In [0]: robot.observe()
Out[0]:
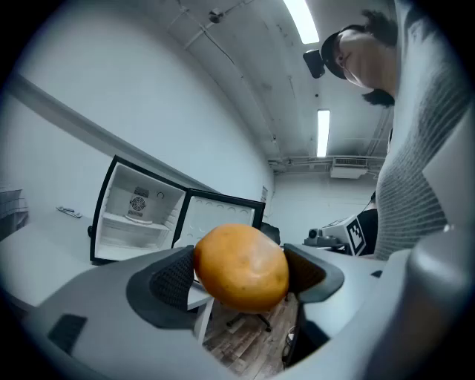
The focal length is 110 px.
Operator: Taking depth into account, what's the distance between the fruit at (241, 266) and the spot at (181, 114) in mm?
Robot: I'd say 1514 mm.
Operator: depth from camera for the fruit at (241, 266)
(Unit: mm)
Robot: About 79 mm.
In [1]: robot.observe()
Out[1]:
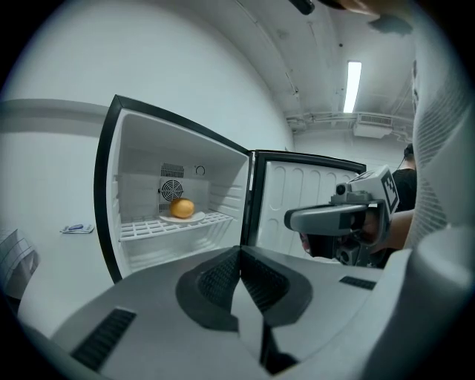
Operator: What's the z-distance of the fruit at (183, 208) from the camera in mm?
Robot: It's about 313 mm away.
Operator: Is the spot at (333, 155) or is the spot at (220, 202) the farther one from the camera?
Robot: Probably the spot at (333, 155).
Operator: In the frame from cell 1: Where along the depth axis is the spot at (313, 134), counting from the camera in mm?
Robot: Depth: 2491 mm.
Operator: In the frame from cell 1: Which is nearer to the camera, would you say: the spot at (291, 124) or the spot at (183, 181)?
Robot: The spot at (183, 181) is closest.
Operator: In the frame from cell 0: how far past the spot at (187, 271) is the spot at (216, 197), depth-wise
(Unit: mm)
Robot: It's 454 mm deeper.
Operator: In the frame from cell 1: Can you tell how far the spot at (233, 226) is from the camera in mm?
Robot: About 428 mm.
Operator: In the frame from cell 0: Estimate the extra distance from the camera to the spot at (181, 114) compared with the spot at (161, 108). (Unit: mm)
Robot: Estimated 195 mm.
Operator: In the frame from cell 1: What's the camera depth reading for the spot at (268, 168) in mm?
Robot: The depth is 358 mm.
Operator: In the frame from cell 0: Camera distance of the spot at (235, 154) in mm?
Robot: Roughly 1852 mm.
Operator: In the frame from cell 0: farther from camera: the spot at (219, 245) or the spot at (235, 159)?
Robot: The spot at (235, 159) is more distant.
